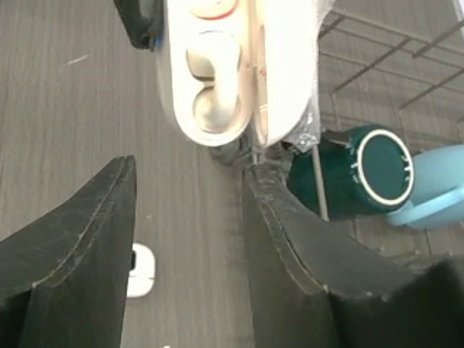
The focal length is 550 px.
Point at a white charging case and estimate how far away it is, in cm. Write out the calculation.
Pixel: (237, 50)
Opposite edges: (164, 19), (313, 19)
Size in the image = 313 - 164 = 149 px
Real size ~ 3.8 cm
Depth = focal length * real size / size in the image = 550 * 3.8 / 149 = 14.0 cm
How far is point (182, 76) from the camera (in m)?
0.148
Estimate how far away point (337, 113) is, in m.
0.664
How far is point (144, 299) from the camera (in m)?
0.475
